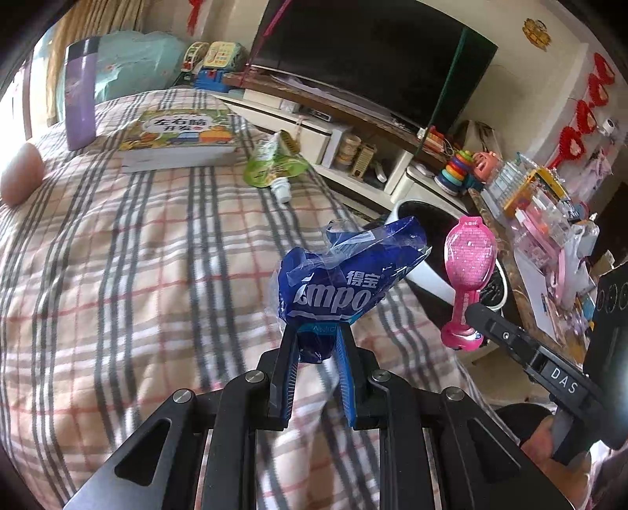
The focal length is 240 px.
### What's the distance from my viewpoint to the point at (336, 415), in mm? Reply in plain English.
The distance from the camera to the point at (336, 415) comes out to 140 mm.

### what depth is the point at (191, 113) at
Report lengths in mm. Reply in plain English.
The z-distance from the camera to the point at (191, 113) is 302 mm.

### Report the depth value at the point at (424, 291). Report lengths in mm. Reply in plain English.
The depth at the point at (424, 291) is 233 mm.

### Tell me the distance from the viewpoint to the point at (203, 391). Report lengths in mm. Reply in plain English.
The photo places the point at (203, 391) at a depth of 123 mm.

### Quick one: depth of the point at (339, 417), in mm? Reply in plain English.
From the viewpoint of this photo, the point at (339, 417) is 140 mm away.

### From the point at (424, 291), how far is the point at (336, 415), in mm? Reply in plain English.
In the real scene, the point at (424, 291) and the point at (336, 415) are separated by 154 mm, point to point.

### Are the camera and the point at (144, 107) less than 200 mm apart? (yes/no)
no

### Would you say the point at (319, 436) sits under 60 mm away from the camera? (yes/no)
no

